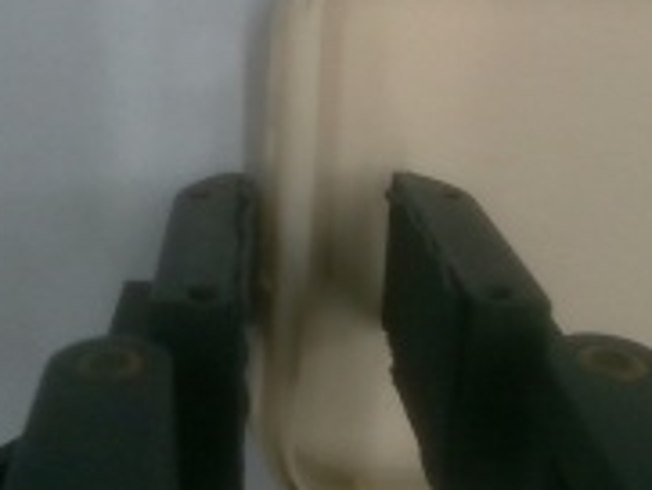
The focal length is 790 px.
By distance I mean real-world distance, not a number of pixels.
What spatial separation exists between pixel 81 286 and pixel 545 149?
0.067m

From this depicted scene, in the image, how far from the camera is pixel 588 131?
0.370 ft

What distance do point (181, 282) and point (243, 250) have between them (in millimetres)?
10

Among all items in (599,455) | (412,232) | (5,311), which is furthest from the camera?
(5,311)

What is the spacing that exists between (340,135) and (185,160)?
21 millimetres

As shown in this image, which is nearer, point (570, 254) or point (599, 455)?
point (599, 455)

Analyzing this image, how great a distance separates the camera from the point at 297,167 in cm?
10.5

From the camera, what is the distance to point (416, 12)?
10.4 centimetres

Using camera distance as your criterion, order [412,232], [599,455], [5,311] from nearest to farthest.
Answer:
1. [599,455]
2. [412,232]
3. [5,311]

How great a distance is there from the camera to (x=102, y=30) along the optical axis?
0.097 metres

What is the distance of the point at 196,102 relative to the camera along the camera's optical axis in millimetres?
101

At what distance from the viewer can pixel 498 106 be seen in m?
0.109

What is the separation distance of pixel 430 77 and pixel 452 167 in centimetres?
1.3

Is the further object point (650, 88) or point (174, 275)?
point (650, 88)

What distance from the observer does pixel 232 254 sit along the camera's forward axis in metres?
0.075

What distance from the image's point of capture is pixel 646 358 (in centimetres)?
7.0

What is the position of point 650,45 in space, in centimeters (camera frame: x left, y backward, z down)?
(-4.5, -11.1, -2.8)

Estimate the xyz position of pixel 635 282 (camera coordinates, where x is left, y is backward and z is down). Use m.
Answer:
(-0.045, -0.121, 0.005)

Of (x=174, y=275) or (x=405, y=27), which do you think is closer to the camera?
(x=174, y=275)

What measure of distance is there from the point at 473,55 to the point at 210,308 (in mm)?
58

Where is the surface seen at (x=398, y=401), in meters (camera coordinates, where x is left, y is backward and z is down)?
(-0.010, -0.119, 0.023)

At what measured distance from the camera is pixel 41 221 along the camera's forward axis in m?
0.101

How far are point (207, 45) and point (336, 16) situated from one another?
0.057ft
